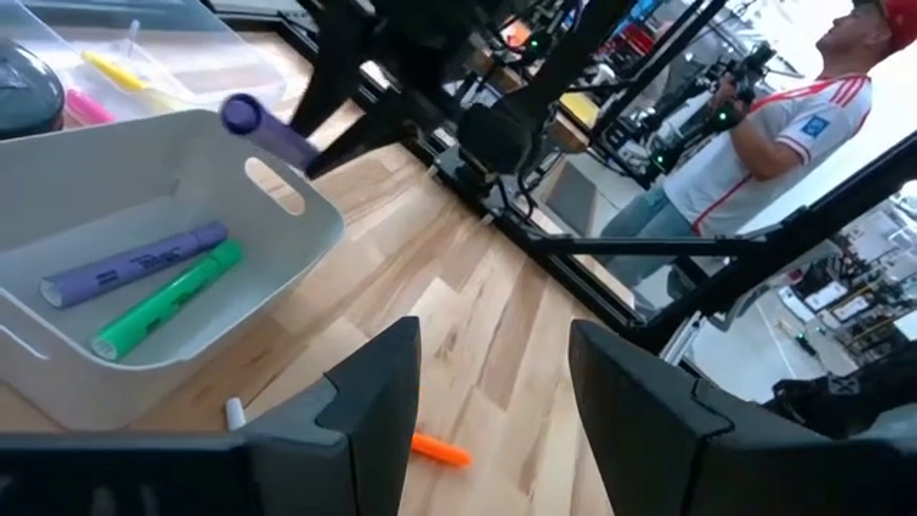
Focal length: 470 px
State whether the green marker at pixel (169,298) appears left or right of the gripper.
left
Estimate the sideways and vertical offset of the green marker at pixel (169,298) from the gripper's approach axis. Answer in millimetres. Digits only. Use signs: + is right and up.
[-195, -66]
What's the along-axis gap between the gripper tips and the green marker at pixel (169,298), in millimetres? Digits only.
168
